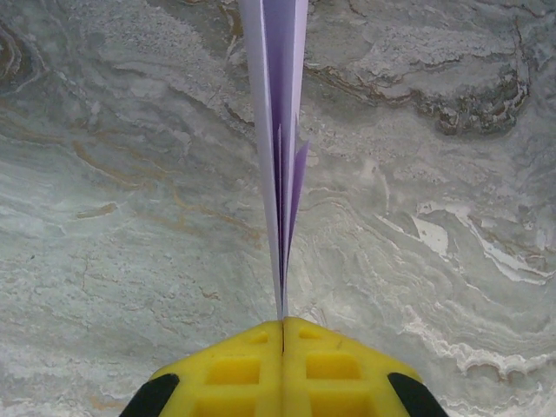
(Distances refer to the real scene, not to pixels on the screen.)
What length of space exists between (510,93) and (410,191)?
139 mm

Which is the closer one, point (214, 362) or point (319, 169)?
point (214, 362)

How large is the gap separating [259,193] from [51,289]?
0.143 metres

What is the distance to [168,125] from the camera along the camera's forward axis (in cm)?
23.6

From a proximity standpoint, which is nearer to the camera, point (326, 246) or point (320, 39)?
point (326, 246)

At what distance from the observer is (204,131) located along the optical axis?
0.240 meters

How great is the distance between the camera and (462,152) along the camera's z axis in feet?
0.902

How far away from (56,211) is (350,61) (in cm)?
23.9

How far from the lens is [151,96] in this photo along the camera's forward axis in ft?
0.778

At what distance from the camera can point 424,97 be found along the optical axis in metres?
0.278

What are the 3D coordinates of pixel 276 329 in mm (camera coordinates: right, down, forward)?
(-1, 30, 83)

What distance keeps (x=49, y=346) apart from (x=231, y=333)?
108 mm

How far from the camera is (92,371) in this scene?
20.2cm

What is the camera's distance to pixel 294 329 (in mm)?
83

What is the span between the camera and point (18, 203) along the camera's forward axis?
21.1 centimetres

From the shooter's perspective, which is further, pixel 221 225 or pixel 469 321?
pixel 469 321

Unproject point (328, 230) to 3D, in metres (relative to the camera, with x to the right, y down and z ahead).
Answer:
(0.036, 0.016, 0.244)

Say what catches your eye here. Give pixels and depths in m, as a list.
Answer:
- paper plane (280, 104): 0.100 m
